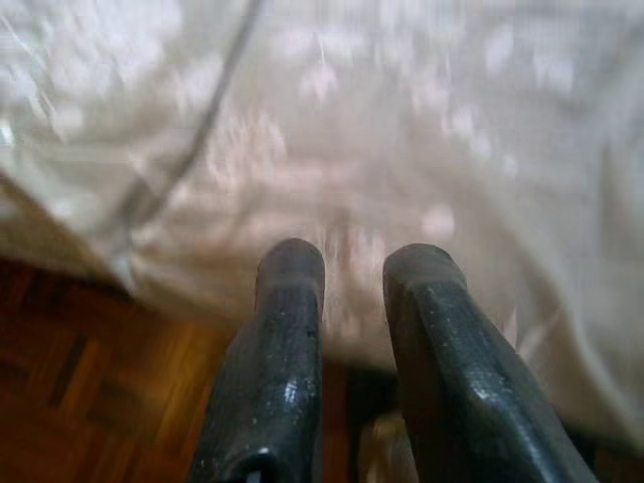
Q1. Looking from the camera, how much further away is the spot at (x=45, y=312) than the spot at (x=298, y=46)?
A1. approx. 0.527 m

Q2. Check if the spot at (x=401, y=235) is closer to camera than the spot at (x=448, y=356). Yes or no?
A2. no

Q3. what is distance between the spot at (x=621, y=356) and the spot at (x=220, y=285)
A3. approx. 0.259 m

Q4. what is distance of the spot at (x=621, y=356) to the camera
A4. approx. 0.242 m

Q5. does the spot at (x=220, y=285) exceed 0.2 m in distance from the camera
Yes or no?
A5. yes

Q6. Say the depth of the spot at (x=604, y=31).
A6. approx. 0.295 m

